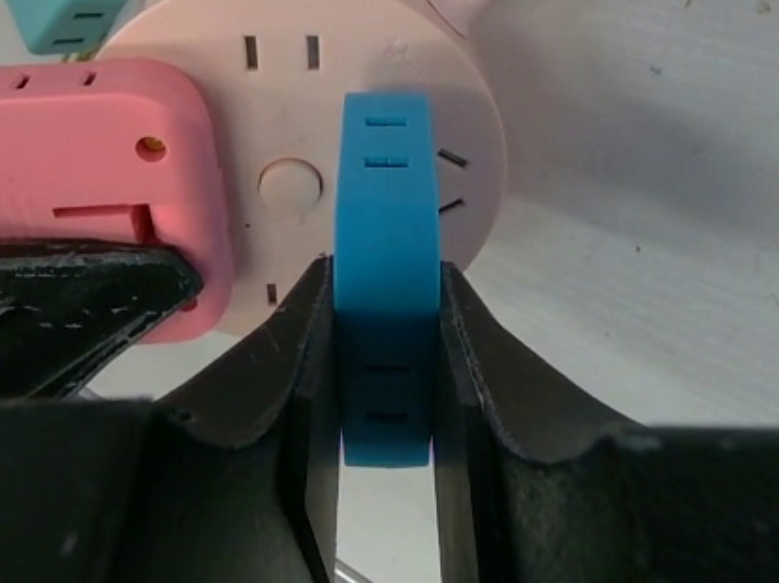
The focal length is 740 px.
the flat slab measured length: 7 centimeters
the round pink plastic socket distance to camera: 15 centimeters
